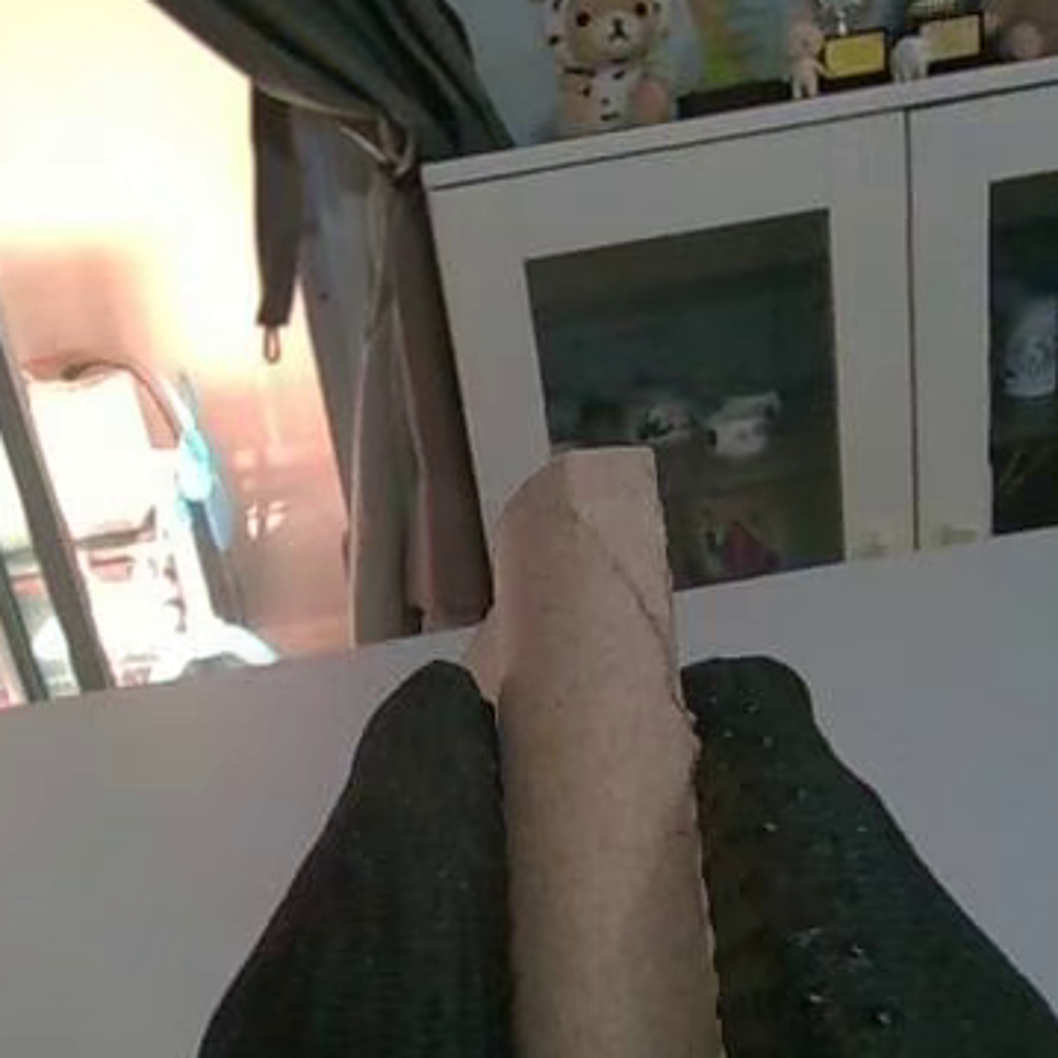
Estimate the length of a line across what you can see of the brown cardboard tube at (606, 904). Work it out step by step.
Actual size ≈ 1.2 cm
Edges: (510, 910), (705, 898)
Apparent size = √((705 - 510)² + (910 - 898)²) = 195 px
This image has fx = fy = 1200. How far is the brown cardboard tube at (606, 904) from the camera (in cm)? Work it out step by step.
Depth = focal length × actual size / apparent size = 1200 × 1.2 / 195 = 7.4 cm
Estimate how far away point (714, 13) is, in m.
0.995
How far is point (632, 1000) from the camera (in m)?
0.068
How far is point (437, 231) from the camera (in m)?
0.847
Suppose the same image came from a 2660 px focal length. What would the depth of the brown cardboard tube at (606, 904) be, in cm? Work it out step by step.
Depth = focal length × actual size / apparent size = 2660 × 1.2 / 195 = 16.4 cm
